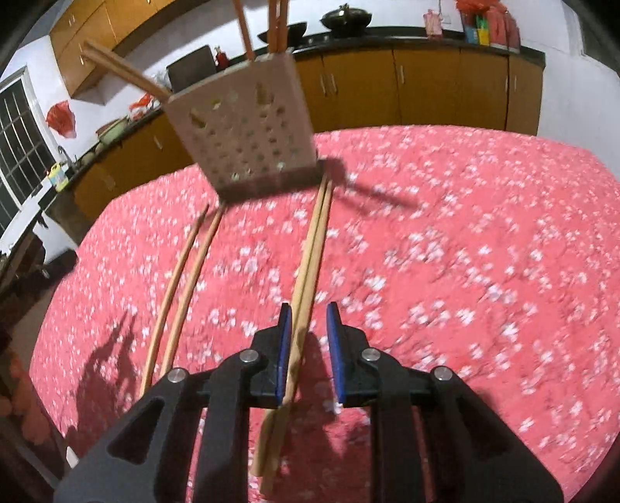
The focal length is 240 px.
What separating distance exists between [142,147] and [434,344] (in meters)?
1.913

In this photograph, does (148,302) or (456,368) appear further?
(148,302)

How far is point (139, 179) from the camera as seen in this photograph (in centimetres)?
147.5

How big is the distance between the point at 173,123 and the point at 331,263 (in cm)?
20.7

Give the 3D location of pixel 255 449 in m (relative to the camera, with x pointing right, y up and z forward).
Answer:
(-0.032, -0.117, 0.103)

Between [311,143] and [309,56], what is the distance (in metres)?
1.147

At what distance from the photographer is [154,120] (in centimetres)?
114.1

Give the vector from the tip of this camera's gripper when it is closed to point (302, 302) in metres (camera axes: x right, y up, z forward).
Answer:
(-0.006, 0.002, 0.031)

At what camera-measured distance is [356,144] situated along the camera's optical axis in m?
0.295

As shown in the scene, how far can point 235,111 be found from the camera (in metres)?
0.183

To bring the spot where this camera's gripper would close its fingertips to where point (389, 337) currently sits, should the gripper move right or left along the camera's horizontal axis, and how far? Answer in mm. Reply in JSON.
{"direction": "right", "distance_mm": 48}

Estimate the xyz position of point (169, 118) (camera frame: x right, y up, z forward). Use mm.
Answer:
(-139, 133, 180)

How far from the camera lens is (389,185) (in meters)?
0.225

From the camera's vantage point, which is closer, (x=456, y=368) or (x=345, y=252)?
(x=456, y=368)

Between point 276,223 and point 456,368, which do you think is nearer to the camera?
point 456,368

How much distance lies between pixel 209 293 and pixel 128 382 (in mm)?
123

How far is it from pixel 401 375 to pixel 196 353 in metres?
0.149

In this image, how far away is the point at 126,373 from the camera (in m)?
0.150

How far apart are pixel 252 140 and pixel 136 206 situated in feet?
1.063

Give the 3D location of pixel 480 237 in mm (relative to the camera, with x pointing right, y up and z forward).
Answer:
(141, 12, 159)

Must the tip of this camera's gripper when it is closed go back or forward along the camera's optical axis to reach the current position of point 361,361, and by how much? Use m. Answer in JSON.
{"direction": "back", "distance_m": 0.053}

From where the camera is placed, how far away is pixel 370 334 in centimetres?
13.8

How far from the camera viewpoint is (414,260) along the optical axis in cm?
16.3

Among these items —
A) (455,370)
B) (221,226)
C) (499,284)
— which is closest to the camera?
(455,370)

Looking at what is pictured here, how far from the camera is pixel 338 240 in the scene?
19.3 centimetres

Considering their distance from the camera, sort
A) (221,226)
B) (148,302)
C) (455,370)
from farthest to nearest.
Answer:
(221,226) > (148,302) > (455,370)

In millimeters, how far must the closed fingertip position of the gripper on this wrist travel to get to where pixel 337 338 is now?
40
